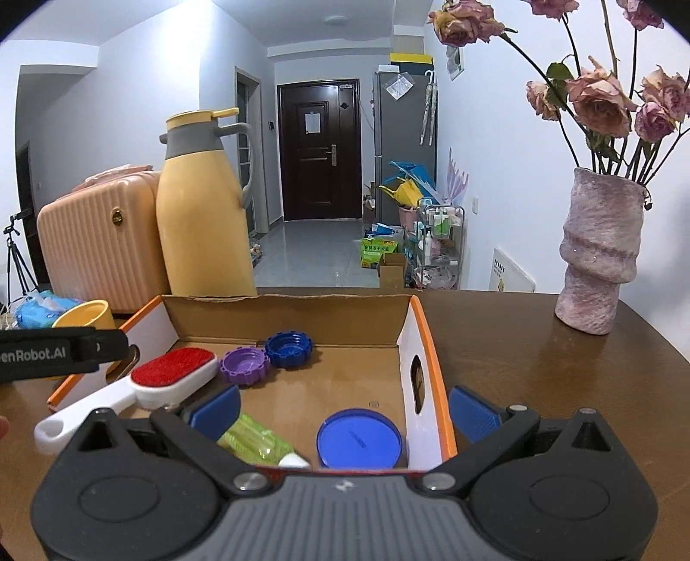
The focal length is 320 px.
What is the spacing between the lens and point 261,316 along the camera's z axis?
1.237 feet

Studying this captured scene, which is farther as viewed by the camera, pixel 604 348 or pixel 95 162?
pixel 95 162

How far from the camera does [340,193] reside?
4.29 m

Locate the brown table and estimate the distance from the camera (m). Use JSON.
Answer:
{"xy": [517, 358], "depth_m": 0.352}

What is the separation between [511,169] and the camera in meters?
1.09

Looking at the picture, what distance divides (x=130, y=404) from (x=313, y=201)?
4.49m

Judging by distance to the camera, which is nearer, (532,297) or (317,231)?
(532,297)

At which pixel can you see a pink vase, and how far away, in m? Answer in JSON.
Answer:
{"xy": [597, 255], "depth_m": 0.335}

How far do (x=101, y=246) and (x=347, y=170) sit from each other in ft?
13.73

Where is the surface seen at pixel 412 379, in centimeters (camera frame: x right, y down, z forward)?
(6.2, 6.3, 29.1)

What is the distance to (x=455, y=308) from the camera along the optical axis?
1.553 feet

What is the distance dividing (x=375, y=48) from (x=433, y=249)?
335.5 centimetres

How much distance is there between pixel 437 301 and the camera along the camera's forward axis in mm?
495

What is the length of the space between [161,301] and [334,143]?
427.4cm

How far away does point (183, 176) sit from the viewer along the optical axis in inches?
14.56

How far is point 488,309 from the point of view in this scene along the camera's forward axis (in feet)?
1.54

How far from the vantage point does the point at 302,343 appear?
1.183 feet

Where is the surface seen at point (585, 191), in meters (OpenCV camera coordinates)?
(0.329, -0.165, 0.326)

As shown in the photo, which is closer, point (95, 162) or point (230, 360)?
point (230, 360)
